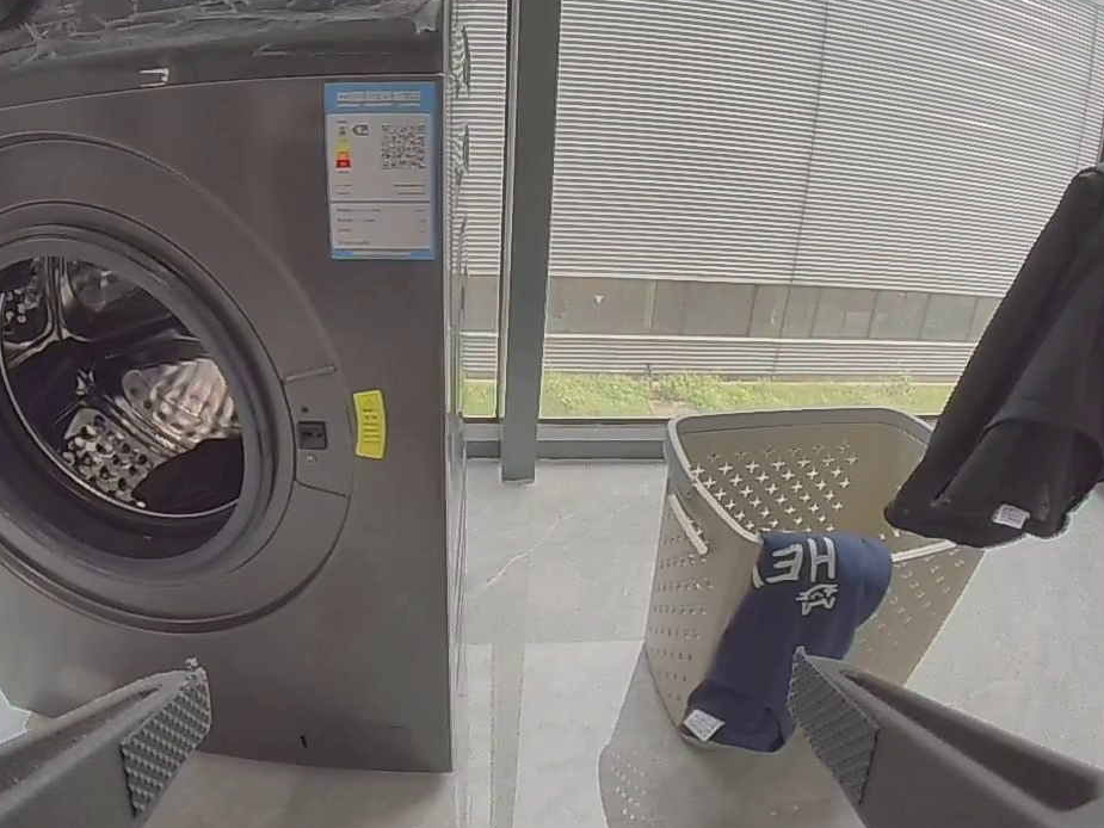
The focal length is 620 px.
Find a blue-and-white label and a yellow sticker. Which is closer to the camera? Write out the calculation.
Blue-and-white label: at (380, 121), depth ≈ 35.0 cm
Yellow sticker: at (363, 401), depth ≈ 42.5 cm
Compare the depths: 35.0 < 42.5
Closer: blue-and-white label
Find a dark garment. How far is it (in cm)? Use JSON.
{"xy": [816, 586], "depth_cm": 49.1}
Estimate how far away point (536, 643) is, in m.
0.826
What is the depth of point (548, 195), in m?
0.987
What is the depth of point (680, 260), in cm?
119.6
